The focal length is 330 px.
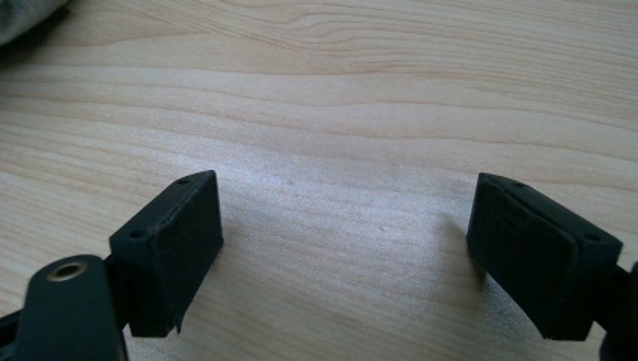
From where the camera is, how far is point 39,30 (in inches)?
5.73

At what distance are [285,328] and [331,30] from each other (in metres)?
0.124

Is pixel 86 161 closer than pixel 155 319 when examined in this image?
No

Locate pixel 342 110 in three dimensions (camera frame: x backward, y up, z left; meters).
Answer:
(-0.126, 0.027, -0.010)

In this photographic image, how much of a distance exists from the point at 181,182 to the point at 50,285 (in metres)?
0.035

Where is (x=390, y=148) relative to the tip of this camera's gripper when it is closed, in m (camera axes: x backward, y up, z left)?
(-0.007, 0.020, -0.017)

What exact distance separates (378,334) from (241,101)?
95 millimetres

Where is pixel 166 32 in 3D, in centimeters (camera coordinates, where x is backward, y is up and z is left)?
(-14.6, 6.7, 6.8)

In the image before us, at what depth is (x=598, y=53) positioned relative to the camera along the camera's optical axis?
141 mm

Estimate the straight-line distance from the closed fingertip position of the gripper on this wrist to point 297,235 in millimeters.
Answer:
20

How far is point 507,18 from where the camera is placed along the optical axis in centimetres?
15.2

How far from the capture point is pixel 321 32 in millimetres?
147

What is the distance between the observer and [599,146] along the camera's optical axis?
12.0 centimetres

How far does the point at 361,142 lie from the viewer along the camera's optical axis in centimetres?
12.0

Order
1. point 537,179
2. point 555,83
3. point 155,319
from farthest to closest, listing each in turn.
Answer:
point 555,83 → point 537,179 → point 155,319

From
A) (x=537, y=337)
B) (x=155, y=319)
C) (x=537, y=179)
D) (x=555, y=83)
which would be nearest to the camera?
(x=155, y=319)

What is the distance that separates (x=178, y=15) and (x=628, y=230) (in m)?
0.196

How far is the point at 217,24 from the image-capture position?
0.149 meters

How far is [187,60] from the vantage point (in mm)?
138

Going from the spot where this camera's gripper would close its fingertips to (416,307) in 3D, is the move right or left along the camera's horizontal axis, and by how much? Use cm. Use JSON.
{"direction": "right", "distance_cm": 1.9}

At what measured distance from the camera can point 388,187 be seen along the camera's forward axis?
112 mm

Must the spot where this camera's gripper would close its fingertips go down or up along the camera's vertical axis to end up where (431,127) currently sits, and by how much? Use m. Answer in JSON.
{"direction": "up", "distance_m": 0.029}

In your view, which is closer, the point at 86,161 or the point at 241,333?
the point at 241,333

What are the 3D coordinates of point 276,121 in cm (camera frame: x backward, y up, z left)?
(-12.4, 2.3, 1.6)

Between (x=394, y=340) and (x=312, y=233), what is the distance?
39mm

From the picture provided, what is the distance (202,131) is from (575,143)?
0.139m

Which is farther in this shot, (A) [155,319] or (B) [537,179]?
(B) [537,179]
